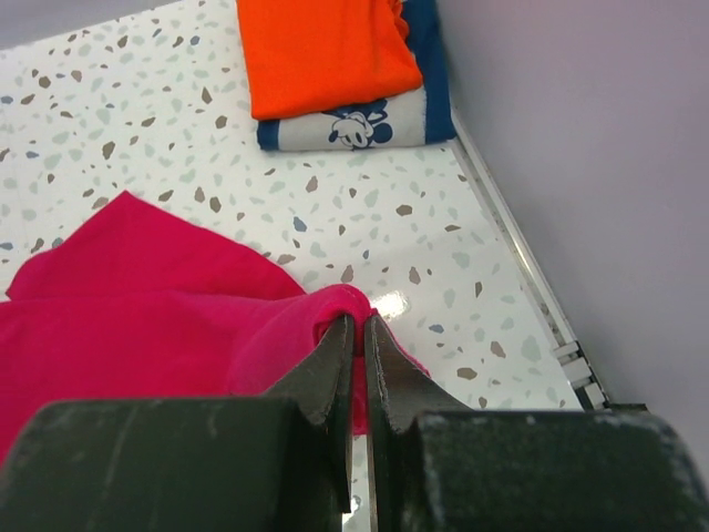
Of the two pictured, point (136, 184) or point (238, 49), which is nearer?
point (136, 184)

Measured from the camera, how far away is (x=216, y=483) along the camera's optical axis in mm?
30

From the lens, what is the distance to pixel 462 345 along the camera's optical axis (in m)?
0.468

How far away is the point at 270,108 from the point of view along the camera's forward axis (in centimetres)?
48.9

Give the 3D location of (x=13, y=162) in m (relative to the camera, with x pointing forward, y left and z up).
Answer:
(0.522, 0.424, 0.134)

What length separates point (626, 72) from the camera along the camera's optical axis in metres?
0.330

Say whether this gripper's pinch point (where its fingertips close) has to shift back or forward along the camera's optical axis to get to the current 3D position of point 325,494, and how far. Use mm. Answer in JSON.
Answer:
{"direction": "back", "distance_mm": 87}

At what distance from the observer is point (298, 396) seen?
80 millimetres

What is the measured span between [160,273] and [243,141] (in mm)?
188

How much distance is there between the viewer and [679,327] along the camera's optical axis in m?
0.365

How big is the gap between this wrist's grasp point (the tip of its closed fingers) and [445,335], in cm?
33.8

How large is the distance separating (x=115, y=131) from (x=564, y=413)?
2.054ft

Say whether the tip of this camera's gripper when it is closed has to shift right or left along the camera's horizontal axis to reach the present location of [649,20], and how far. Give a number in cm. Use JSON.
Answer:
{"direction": "right", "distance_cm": 20.0}

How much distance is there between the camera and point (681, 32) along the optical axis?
11.10 inches

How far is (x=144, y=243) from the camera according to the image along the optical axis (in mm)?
486

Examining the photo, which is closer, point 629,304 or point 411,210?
point 629,304

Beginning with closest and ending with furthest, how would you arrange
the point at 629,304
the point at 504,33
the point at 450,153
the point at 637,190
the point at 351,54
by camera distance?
the point at 637,190
the point at 629,304
the point at 504,33
the point at 351,54
the point at 450,153

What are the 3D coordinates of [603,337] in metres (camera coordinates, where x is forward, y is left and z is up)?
(0.463, -0.257, -0.069)

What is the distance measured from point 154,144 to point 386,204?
29.4 centimetres

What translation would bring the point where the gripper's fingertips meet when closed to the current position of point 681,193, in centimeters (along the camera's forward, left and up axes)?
(17.1, -23.8, 7.7)

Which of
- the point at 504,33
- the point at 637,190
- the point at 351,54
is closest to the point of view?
the point at 637,190

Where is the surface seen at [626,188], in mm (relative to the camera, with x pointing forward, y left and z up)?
(367, -224, 71)

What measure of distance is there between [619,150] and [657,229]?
73mm

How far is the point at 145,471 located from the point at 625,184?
0.422 m

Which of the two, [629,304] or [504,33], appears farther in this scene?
[504,33]

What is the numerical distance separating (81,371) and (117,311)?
68mm

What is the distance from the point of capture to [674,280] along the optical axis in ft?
1.160
